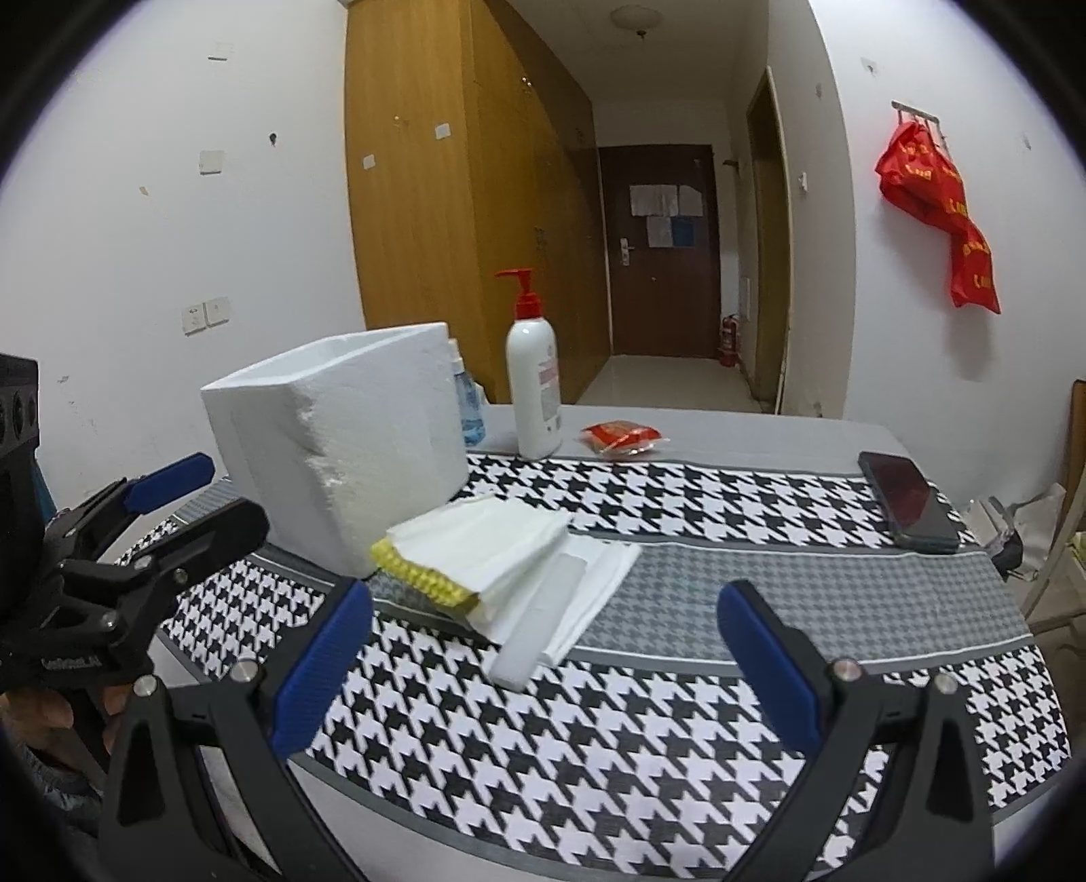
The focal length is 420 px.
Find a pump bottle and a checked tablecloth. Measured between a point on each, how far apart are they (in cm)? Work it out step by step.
Pump bottle: pixel (535, 387), depth ≈ 41.0 cm
Checked tablecloth: pixel (679, 720), depth ≈ 17.4 cm
Offset in the image plane ≈ 21.9 cm
Depth offset = 41.0 − 17.4 = 23.6 cm
Distance = √(offset in the image plane² + depth offset²) = √(21.9² + 23.6²) = 32.2 cm
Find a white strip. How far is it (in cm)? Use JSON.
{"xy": [537, 628], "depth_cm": 23.2}
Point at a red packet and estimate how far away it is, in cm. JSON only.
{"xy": [622, 436], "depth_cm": 42.5}
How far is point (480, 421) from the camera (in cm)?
50.6
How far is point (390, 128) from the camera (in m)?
1.167
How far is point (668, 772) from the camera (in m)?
0.148
